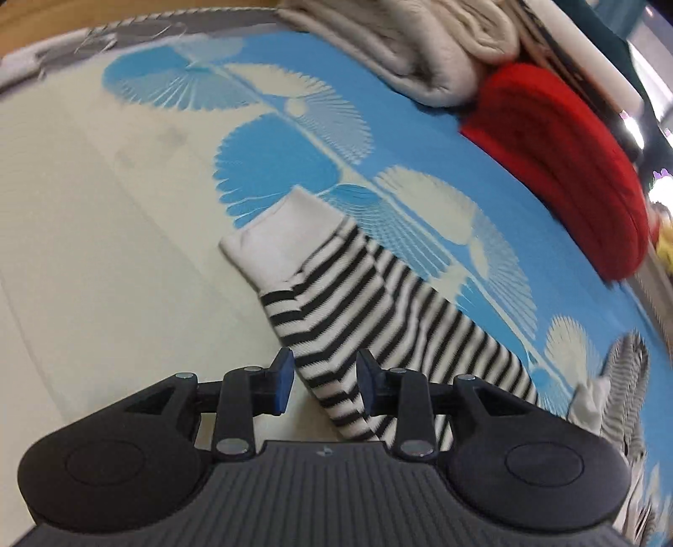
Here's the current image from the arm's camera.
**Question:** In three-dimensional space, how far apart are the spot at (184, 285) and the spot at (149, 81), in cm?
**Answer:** About 33.8 cm

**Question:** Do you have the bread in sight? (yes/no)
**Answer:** No

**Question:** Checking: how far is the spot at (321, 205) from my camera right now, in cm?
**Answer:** About 30.1 cm

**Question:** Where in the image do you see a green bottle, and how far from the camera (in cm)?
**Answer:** Not in frame

